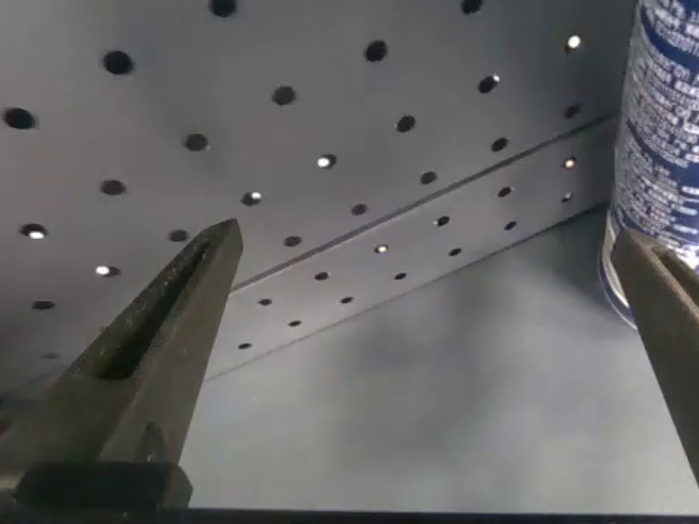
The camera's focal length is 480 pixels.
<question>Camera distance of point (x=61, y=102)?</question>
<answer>Approximately 10.6 cm.</answer>
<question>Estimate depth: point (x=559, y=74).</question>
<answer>Roughly 13.1 cm.</answer>
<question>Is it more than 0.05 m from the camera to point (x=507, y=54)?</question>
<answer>Yes.</answer>
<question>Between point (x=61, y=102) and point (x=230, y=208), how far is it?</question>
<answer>Estimated: 4.9 cm.</answer>
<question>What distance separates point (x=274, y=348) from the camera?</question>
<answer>The camera is 21.0 cm from point (x=274, y=348).</answer>
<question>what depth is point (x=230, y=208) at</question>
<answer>It's roughly 14.2 cm from the lens.</answer>
